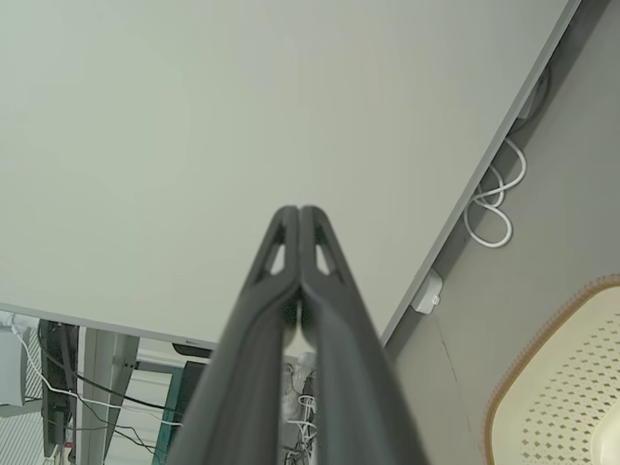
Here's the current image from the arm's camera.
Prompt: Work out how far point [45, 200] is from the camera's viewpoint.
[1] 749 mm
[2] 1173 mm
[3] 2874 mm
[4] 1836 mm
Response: 1

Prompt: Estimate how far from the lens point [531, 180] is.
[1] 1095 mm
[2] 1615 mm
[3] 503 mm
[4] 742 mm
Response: 4

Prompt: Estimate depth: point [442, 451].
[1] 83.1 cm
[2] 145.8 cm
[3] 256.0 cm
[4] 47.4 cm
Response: 1

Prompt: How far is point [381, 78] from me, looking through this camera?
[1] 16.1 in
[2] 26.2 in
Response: 2

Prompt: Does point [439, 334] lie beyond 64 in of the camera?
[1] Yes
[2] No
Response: 2

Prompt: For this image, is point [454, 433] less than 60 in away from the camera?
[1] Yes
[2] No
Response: 1

